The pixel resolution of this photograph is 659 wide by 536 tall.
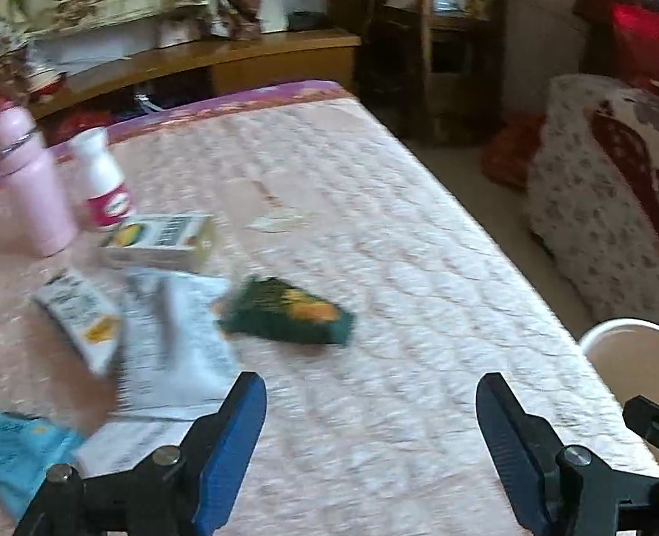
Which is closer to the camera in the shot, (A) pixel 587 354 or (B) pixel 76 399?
(B) pixel 76 399

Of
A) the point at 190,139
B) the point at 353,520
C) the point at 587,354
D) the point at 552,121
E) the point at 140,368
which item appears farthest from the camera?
the point at 552,121

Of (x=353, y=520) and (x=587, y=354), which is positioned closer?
(x=353, y=520)

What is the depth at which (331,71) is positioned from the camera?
134.5 centimetres

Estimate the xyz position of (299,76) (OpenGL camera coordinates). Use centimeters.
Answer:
(-12.5, 71.2, -132.6)

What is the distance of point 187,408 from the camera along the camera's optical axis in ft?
0.678

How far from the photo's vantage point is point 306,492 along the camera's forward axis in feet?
0.661

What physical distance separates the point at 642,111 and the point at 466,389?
72.9cm

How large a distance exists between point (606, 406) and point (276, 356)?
25.1cm

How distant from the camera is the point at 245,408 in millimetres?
100

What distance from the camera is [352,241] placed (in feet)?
1.178

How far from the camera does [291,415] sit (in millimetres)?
239

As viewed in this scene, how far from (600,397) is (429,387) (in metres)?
0.137

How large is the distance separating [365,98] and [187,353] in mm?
1697

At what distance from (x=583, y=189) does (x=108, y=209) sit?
0.918 meters

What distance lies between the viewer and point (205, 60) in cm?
118.8

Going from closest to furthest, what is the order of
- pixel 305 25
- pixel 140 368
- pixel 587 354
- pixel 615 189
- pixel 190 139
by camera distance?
pixel 140 368 → pixel 587 354 → pixel 190 139 → pixel 615 189 → pixel 305 25

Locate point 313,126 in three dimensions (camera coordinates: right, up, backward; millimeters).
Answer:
(-27, 209, -550)

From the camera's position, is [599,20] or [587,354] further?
[599,20]

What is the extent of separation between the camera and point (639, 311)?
635mm

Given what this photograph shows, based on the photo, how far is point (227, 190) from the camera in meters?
0.431

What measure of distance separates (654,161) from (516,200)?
64.2cm

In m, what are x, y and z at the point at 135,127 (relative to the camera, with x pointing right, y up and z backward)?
(-0.350, 0.248, -0.599)
